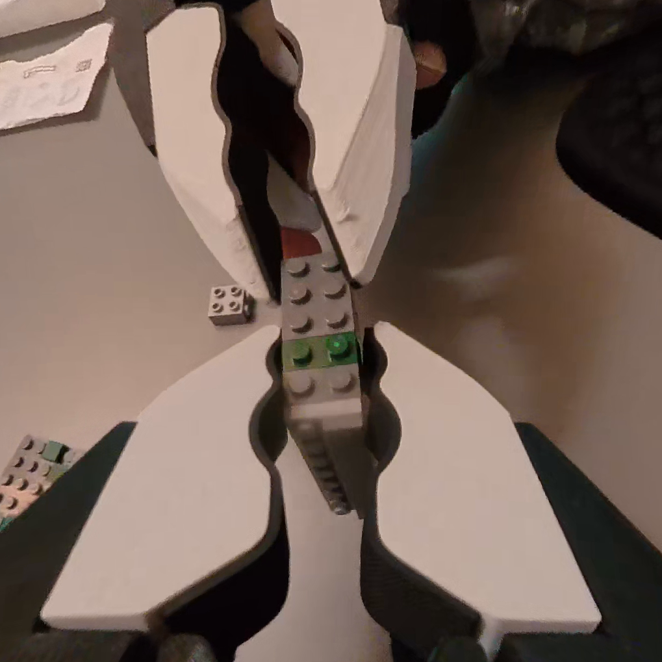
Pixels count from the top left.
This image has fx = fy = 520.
How far is it from pixel (360, 636) over to pixel (340, 412) in millimeters? -> Just about 106 mm.
Is it pixel (82, 504) or pixel (340, 412) that's closer to the camera? -> Pixel (82, 504) is nearer.
Does pixel (13, 406) appear closer to the camera than pixel (156, 620) in this picture? Write 1 for yes and 0 for no. -> 0
From this vantage point, how far off is pixel (541, 269) in millimeters? -> The depth is 230 mm.
What's the spatial distance between pixel (156, 620) and pixel (13, 406) in millimeters? -> Around 220 mm.
In this picture, how far from the camera is pixel (360, 636) in millimeters? -> 166 mm or so.
